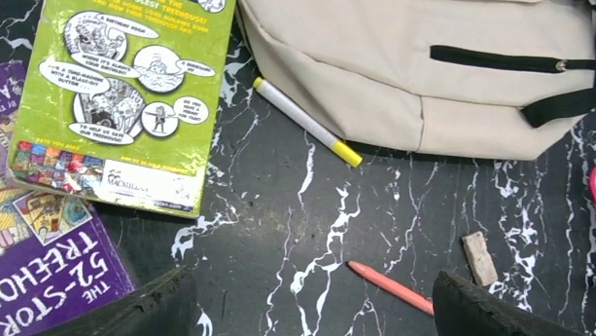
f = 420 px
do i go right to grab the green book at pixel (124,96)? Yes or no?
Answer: no
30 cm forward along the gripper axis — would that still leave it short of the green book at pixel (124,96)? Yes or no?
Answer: no
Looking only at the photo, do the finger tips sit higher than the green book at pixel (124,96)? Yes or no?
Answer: no
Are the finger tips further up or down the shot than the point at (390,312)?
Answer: up
